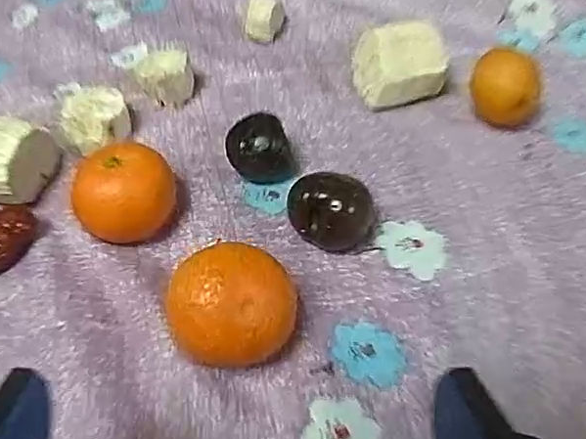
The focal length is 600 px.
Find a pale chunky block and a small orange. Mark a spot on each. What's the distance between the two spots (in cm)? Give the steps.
Pale chunky block: pixel (400, 60), depth ~ 21.5 cm
Small orange: pixel (232, 307), depth ~ 14.7 cm
Difference across the image ~ 10.3 cm
Depth difference = 21.5 - 14.7 = 6.8 cm
Total distance = sqrt(difference across the image**2 + depth difference**2) = sqrt(10.3**2 + 6.8**2) = 12.3 cm
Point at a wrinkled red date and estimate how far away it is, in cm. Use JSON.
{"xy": [3, 236], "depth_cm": 18.7}
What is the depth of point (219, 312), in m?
0.147
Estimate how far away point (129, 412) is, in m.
0.154
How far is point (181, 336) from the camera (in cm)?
15.3
